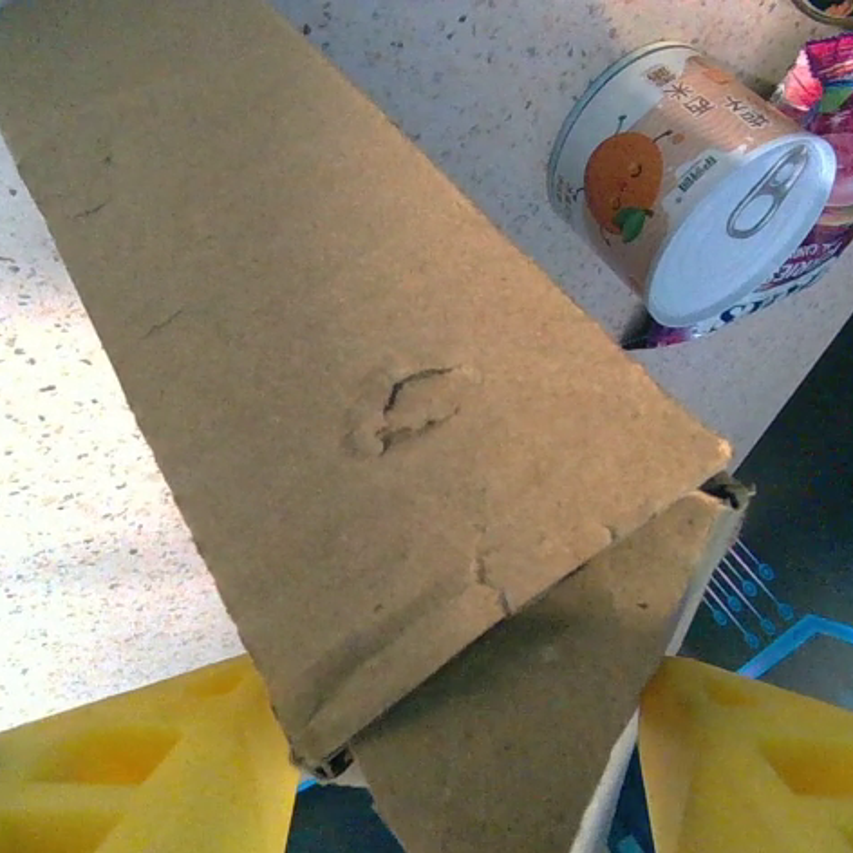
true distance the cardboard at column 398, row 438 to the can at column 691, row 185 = 17 cm
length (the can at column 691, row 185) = 10 cm
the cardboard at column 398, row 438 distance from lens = 8 cm
